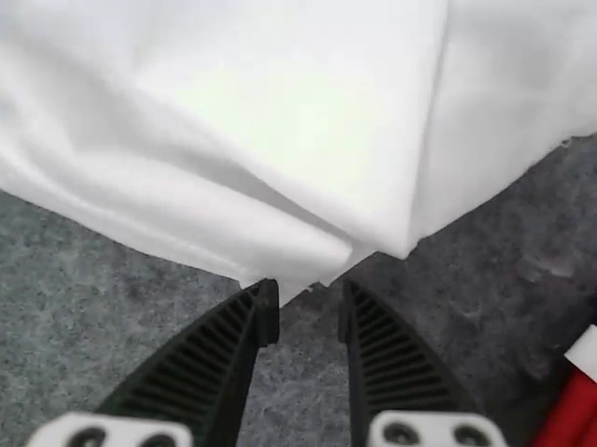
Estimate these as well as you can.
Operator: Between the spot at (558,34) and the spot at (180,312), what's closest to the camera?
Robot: spot at (558,34)
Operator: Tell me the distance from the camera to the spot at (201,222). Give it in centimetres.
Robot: 12.8
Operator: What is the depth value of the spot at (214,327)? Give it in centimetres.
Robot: 10.4
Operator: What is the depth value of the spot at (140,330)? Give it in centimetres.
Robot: 13.8
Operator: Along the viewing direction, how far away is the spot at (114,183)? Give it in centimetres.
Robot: 12.1
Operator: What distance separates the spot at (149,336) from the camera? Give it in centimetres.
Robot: 13.9
